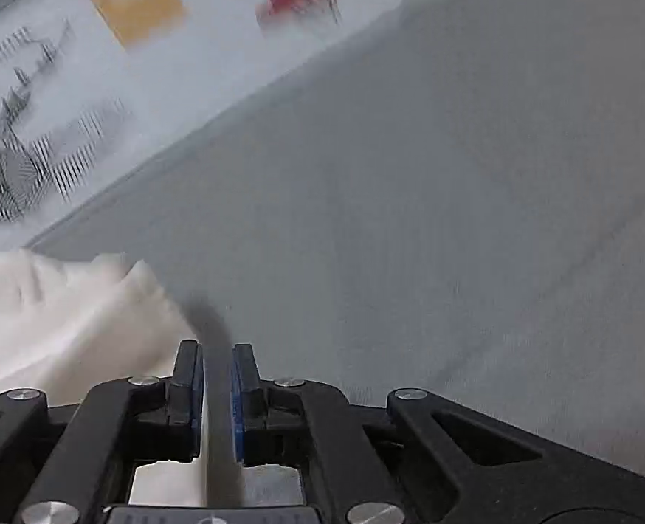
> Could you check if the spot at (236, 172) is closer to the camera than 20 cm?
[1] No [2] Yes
[1] No
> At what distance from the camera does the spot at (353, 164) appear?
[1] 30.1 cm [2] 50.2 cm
[1] 30.1 cm
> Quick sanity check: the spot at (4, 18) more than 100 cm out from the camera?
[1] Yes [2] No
[2] No
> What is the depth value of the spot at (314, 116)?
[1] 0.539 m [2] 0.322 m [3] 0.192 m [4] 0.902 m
[2] 0.322 m
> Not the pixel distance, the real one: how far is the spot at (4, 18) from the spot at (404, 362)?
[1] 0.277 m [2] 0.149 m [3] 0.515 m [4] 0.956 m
[3] 0.515 m
